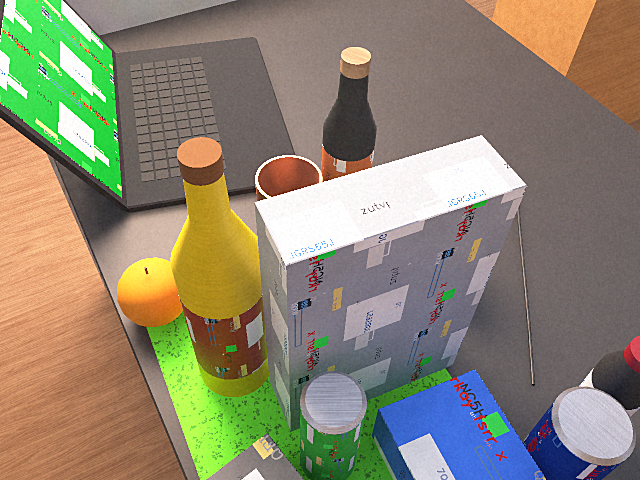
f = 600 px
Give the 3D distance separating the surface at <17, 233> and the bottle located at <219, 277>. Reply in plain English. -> About 1.346 m apart.
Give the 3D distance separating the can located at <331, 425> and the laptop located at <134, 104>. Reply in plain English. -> About 0.615 m apart.
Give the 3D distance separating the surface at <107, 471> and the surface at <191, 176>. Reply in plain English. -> About 1.019 m apart.
